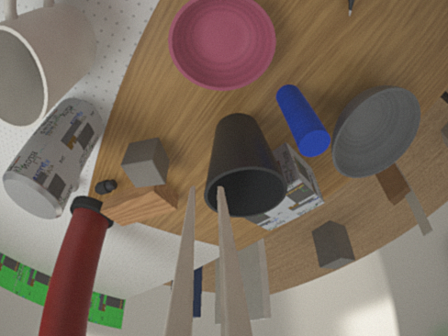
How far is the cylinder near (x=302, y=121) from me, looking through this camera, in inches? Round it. 6 in from the camera.
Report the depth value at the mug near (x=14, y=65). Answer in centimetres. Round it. It's about 13 cm away.
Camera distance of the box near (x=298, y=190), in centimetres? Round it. Maybe 23 cm.
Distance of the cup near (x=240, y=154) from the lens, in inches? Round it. The depth is 7 in.
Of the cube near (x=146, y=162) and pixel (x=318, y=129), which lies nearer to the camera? Pixel (x=318, y=129), I think.
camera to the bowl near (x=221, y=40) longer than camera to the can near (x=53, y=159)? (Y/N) Y
